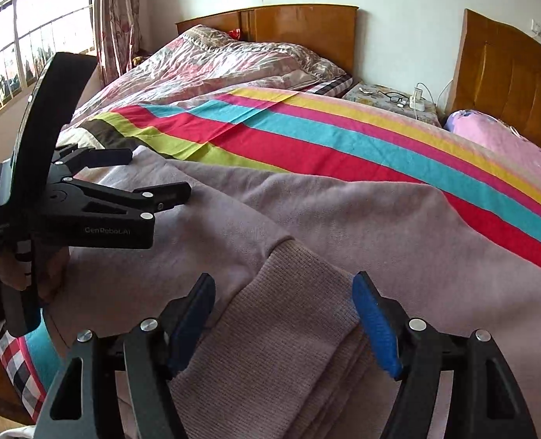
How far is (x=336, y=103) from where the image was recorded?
0.369 m

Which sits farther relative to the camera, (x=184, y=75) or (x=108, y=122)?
(x=184, y=75)

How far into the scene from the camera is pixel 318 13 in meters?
0.976

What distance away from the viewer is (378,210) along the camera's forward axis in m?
0.174

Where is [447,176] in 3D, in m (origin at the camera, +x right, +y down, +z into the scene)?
(0.212, -0.052, 0.229)

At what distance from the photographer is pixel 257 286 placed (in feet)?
0.364

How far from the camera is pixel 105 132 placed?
0.330 m

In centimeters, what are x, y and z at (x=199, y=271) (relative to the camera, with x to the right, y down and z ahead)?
(-4.1, 3.0, 13.2)

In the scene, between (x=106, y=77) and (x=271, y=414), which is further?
(x=106, y=77)

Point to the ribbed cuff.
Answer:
(284, 329)

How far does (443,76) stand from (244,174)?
141.0cm

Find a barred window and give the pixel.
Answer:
[23, 45]

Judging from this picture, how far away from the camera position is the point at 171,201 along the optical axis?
6.10 inches

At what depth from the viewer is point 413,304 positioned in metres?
0.123

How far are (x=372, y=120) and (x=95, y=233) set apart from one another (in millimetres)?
372

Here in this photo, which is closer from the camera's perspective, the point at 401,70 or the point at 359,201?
the point at 359,201

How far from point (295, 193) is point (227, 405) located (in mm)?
155

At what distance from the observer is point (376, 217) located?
0.171 metres

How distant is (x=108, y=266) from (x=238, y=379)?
0.387 feet
